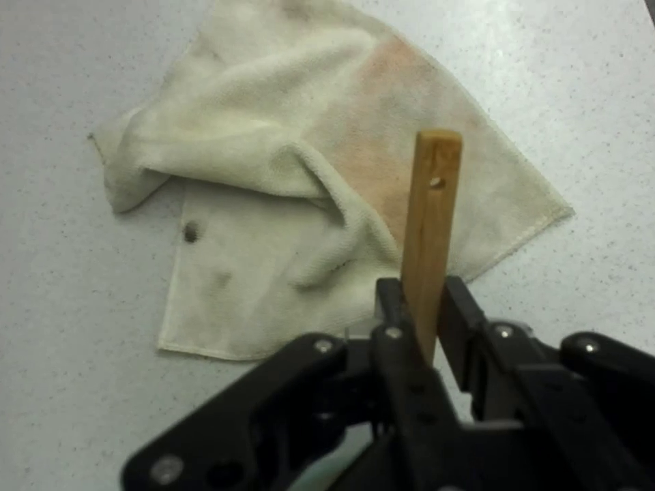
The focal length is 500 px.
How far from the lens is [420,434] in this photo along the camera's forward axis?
0.09 metres

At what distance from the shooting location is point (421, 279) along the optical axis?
0.520ft

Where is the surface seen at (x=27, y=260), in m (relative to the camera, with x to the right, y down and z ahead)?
(-0.224, 0.011, 0.372)

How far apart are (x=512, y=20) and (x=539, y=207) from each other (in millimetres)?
123

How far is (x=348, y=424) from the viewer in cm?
12.5

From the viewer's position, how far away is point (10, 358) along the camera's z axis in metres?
0.37

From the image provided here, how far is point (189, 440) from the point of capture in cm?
9.0

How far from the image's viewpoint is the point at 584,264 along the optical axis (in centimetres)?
30.1

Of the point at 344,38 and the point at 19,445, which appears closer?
the point at 344,38

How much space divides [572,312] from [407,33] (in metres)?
0.21

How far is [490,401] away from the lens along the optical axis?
0.12 m

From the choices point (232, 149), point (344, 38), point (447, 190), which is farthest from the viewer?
point (344, 38)

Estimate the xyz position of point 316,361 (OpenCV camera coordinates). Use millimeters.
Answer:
(-2, 26, 114)

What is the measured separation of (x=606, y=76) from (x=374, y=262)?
18.2 centimetres

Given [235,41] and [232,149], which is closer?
[232,149]

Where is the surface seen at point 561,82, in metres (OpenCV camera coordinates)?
(0.146, -0.101, 0.313)

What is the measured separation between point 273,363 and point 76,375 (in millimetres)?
302

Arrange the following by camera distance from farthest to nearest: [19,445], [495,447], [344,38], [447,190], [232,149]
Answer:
1. [19,445]
2. [344,38]
3. [232,149]
4. [447,190]
5. [495,447]

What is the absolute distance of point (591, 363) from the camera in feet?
0.37

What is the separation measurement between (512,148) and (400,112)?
0.07 metres

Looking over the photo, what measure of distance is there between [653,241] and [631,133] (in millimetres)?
66

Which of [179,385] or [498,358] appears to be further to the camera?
[179,385]

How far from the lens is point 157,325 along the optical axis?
0.35 metres
